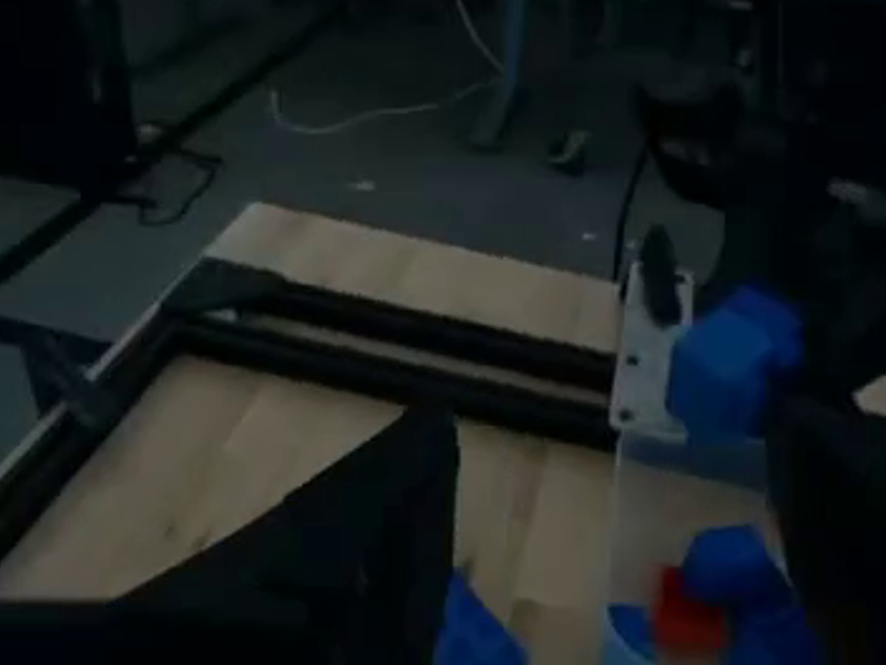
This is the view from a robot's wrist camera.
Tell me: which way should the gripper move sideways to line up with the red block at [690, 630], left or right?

Right.

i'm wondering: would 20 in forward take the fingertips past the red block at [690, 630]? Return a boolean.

True

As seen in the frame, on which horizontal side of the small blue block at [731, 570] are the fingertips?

Left.

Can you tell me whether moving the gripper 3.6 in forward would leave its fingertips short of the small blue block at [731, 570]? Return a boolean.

True

